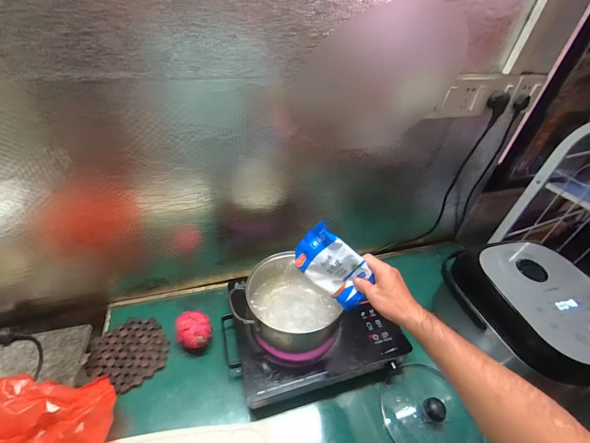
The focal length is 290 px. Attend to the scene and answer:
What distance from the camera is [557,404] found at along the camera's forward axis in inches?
12.90

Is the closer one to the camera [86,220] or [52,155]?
[52,155]

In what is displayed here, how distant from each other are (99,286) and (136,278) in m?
0.120

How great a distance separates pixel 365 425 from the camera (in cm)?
62.5

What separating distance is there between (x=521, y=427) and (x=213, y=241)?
2.404 feet

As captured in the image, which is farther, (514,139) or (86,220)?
(514,139)

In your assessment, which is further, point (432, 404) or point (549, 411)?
point (432, 404)

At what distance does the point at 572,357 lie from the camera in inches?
20.58

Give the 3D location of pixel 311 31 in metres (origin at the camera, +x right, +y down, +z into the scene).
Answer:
(0.030, -0.351, 0.536)

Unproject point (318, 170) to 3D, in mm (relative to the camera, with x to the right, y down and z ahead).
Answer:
(66, -145, 825)

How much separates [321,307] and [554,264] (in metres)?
0.556

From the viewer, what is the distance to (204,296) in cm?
84.5

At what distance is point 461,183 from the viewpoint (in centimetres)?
101.3

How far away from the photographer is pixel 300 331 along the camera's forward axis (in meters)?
0.664

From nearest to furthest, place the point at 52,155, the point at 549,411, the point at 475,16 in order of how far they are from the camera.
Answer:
the point at 549,411 → the point at 52,155 → the point at 475,16

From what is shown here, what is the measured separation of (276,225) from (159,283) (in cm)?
37.8

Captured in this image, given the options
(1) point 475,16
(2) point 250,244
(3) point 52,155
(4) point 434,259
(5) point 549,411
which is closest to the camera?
(5) point 549,411

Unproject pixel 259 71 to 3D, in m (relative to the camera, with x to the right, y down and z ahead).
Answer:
(-0.068, -0.287, 0.554)

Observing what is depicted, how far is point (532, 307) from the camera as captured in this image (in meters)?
0.599

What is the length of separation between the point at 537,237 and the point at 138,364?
1287mm

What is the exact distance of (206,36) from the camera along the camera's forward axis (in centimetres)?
49.0

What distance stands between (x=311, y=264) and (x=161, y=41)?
46.4 cm

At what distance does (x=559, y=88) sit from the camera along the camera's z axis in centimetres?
87.7
